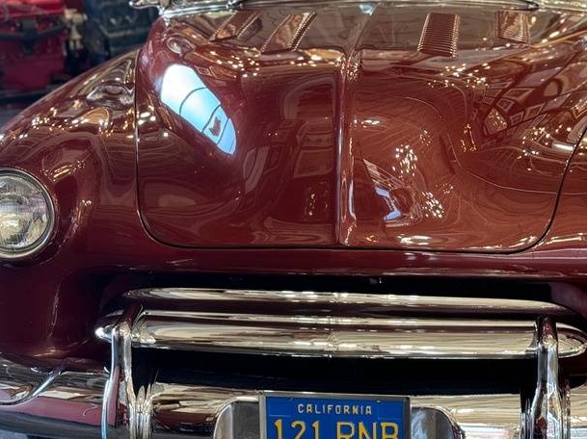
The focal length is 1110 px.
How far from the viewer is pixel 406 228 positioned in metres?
2.29

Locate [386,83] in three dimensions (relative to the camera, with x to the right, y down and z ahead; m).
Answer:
(0.22, -0.31, 2.54)

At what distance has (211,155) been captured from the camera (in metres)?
2.50

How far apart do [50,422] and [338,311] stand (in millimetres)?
639

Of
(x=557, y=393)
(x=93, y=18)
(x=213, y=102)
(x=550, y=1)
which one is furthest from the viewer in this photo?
(x=93, y=18)

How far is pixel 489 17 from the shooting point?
3069 millimetres

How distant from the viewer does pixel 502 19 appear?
10.0 feet

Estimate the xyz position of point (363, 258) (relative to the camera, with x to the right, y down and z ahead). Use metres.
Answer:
(0.14, 0.08, 2.27)

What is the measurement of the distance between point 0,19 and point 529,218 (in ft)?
18.8

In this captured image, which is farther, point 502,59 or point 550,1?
point 550,1

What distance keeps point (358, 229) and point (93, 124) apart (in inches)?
28.5

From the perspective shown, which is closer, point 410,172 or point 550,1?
point 410,172

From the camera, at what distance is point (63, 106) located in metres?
2.76

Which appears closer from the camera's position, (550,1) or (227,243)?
(227,243)

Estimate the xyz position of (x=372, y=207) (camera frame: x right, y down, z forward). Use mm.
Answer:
(166, -25, 2320)

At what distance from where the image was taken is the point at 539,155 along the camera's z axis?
2.40 metres

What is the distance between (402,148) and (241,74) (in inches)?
19.8

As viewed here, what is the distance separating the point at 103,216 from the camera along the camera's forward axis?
7.90ft

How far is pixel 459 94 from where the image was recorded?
8.38 feet

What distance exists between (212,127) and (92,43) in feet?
20.0

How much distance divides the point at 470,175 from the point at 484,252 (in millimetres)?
208

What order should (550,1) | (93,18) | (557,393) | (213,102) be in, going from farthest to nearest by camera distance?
(93,18)
(550,1)
(213,102)
(557,393)

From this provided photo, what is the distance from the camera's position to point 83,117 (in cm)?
266
